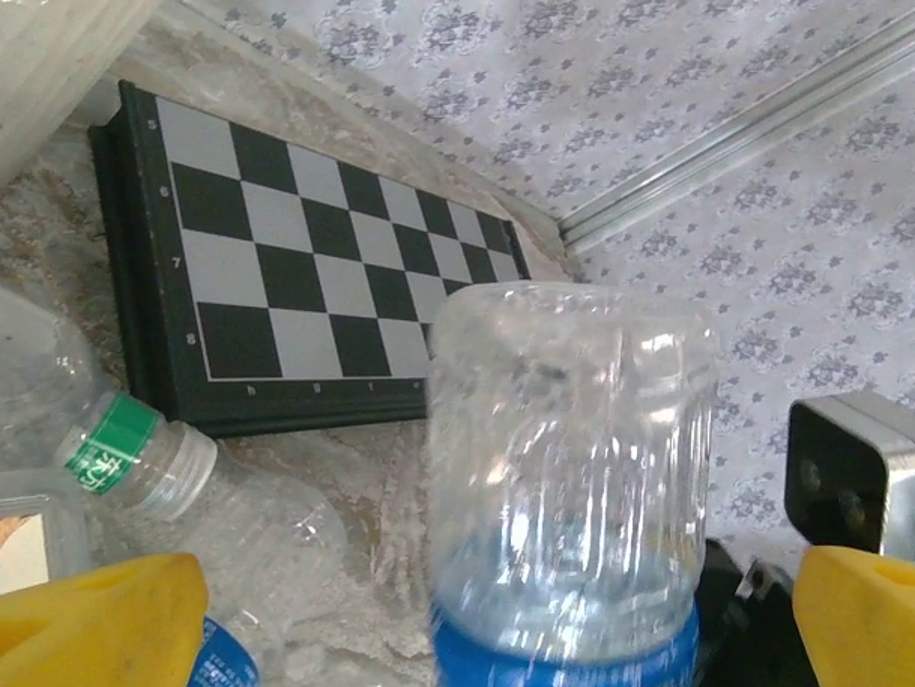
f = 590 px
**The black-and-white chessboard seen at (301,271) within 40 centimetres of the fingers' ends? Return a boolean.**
True

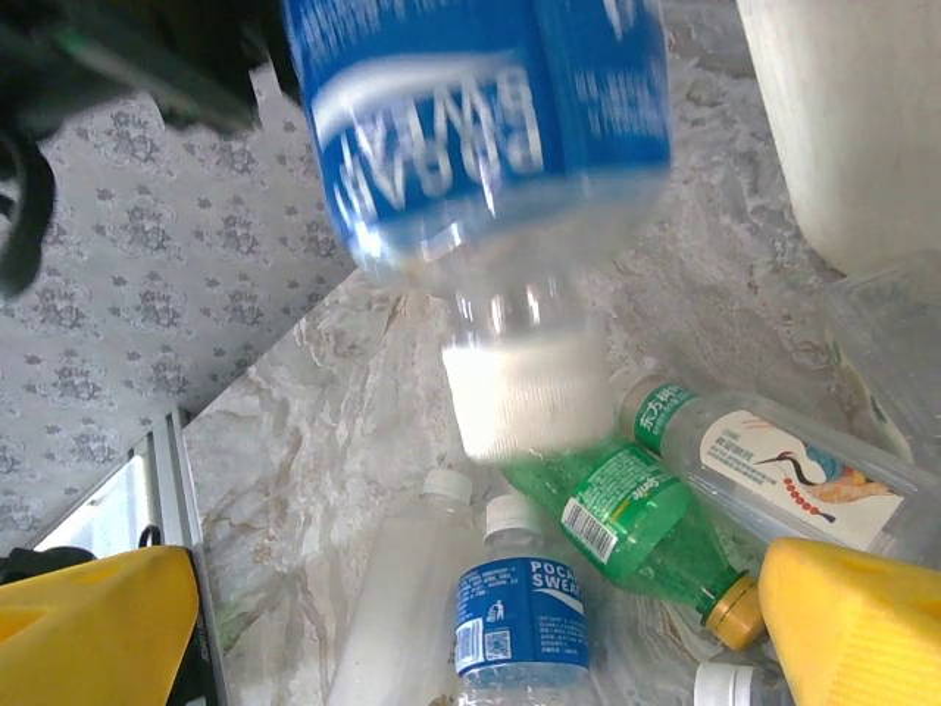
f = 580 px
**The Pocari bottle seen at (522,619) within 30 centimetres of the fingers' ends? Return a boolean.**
True

